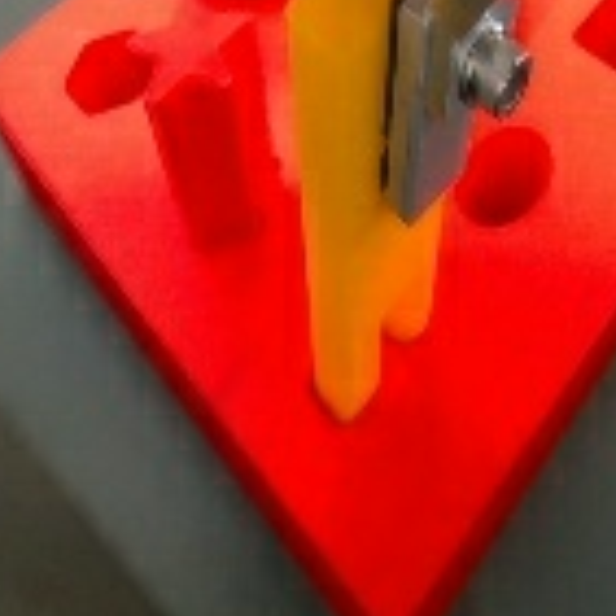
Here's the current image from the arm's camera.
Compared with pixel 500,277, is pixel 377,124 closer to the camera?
yes
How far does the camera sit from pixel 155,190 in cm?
24.1
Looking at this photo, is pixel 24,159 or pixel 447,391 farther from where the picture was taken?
pixel 24,159
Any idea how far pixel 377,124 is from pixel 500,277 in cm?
9.6
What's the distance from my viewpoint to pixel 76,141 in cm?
25.5
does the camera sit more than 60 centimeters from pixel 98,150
no
